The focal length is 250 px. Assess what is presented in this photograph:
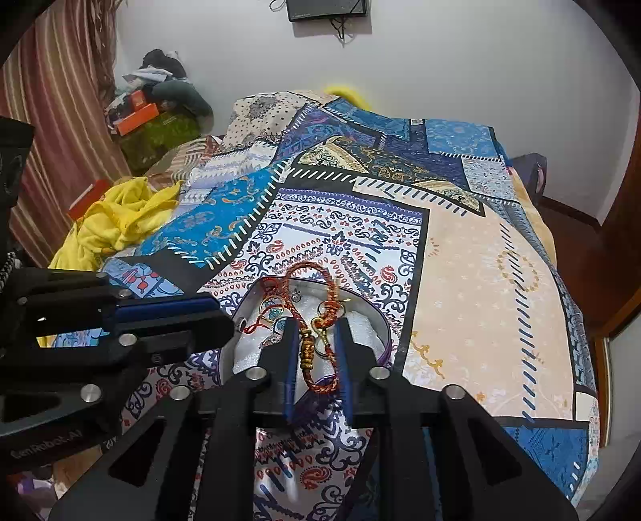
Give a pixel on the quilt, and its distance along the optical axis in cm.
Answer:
(481, 280), 17.9 cm

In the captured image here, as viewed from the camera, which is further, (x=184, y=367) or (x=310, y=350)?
(x=184, y=367)

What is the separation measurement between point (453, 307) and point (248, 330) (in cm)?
15.1

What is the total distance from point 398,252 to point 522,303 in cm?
12.7

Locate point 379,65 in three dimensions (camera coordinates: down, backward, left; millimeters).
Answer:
(-1036, -940, -347)

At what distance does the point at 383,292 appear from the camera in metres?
0.195

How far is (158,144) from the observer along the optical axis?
1.155m

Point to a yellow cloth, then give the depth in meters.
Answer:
(116,217), 0.465 meters

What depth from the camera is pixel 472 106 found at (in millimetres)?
913

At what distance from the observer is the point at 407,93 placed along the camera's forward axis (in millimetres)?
1011

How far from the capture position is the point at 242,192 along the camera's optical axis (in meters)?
0.294

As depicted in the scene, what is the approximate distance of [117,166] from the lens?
1263 mm

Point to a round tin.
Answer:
(380,320)

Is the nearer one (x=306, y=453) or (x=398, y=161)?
(x=306, y=453)

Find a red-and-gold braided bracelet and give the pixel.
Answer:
(309,345)

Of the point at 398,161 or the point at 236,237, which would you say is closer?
the point at 236,237

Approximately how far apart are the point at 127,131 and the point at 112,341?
1.660 m

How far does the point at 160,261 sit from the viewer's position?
0.199 meters

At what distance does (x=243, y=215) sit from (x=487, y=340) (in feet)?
0.879

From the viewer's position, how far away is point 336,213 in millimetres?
247

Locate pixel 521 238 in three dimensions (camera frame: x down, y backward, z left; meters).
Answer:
(-0.032, -0.213, -0.246)
